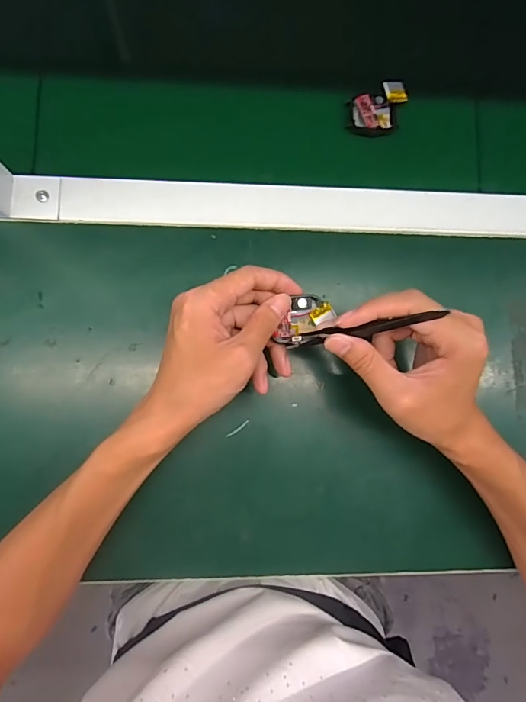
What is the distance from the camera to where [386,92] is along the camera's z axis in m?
0.389

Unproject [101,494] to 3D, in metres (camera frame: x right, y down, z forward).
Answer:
(-0.111, 0.098, 0.292)

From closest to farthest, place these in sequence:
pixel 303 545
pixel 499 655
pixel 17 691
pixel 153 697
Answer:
pixel 153 697, pixel 303 545, pixel 17 691, pixel 499 655

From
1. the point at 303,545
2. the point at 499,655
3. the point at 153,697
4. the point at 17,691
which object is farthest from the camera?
the point at 499,655

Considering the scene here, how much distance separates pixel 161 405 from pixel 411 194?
0.290m

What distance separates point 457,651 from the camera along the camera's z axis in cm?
108.3

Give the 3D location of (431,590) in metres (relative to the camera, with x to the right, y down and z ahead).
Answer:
(0.420, 0.597, 1.089)

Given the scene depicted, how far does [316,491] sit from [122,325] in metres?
0.219

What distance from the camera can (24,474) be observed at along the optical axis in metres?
0.342

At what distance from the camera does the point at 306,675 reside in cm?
34.0

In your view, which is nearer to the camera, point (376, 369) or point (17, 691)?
point (376, 369)

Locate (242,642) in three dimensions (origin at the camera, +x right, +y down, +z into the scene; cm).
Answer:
(-1.7, 24.7, 36.7)

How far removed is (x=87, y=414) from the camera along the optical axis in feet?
1.146

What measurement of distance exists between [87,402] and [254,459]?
0.148 m

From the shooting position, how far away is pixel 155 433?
28.5 cm

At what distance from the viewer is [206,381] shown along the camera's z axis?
282 millimetres

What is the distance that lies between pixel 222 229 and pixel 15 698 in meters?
1.178

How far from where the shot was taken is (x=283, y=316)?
1.063ft

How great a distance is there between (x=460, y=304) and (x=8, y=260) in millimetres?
404

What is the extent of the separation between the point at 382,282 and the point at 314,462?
6.77 inches

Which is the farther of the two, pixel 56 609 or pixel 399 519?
pixel 399 519

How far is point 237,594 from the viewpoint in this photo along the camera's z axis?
1.375 feet

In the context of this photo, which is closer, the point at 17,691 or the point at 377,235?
the point at 377,235
